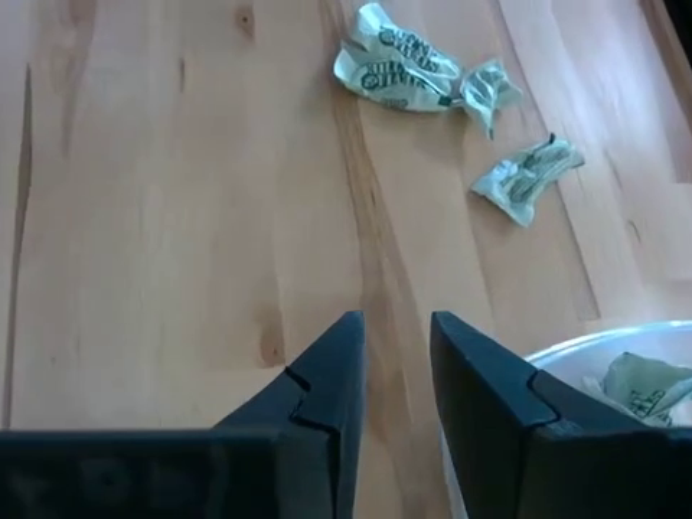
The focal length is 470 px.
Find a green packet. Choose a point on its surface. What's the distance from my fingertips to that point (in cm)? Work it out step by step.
Where the fingertips would meet: at (408, 337), depth ≈ 10.9 cm
Green packet: at (392, 69), depth ≈ 21.1 cm
Ahead = object depth - fingertip depth = 21.1 - 10.9 = 10.2 cm
Right of the fingertips ≈ 0.3 cm
Down from the fingertips ≈ -10.3 cm
Straight-line distance = √(ahead² + right² + down²) = √(10.2² + 0.3² + (-10.3)²) = 14.5 cm
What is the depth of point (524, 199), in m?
0.216
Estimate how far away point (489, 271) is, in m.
0.204
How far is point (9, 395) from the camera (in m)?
0.143
